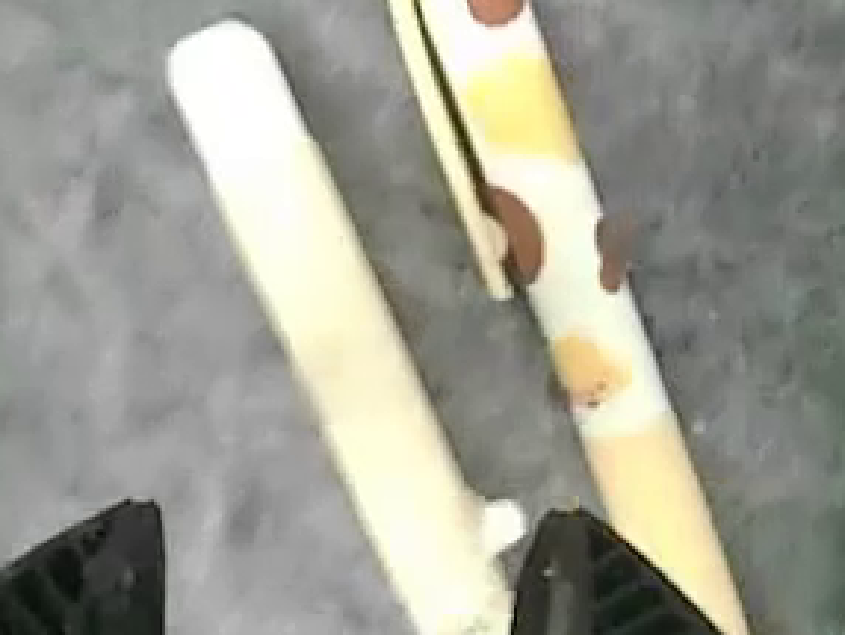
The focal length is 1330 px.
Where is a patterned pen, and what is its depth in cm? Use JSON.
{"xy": [539, 234], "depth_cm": 14.6}
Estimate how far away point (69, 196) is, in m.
0.153
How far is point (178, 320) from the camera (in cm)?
15.7
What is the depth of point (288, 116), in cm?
14.4
